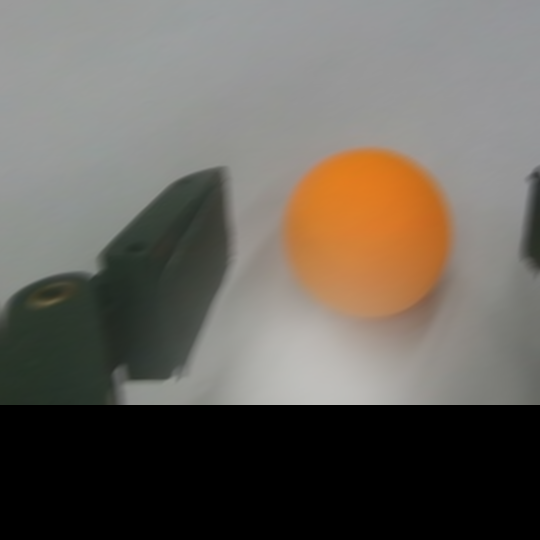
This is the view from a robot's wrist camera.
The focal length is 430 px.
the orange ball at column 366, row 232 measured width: 36 millimeters
